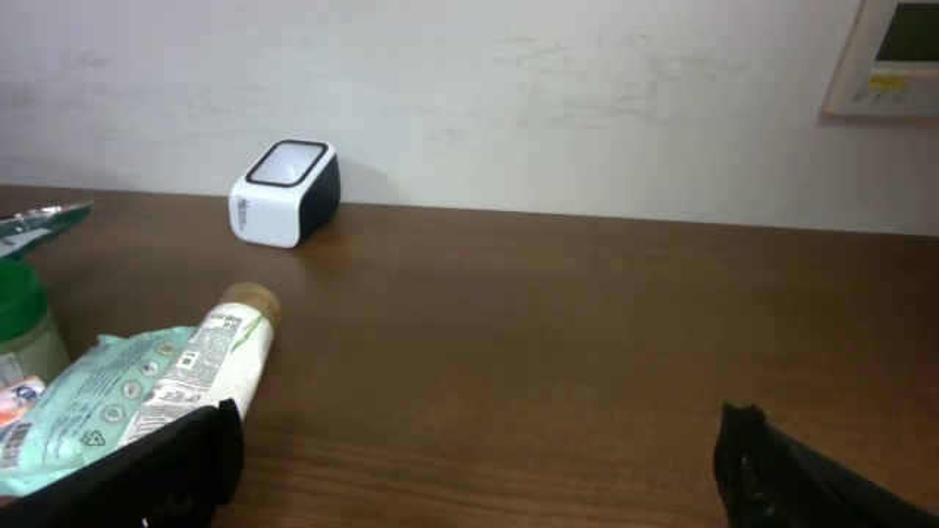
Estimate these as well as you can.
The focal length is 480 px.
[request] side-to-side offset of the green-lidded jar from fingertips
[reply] Close to 0.278 m left.
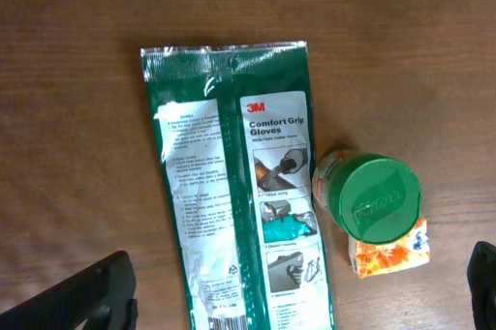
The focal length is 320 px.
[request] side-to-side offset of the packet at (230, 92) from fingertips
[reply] Close to 0.055 m left.
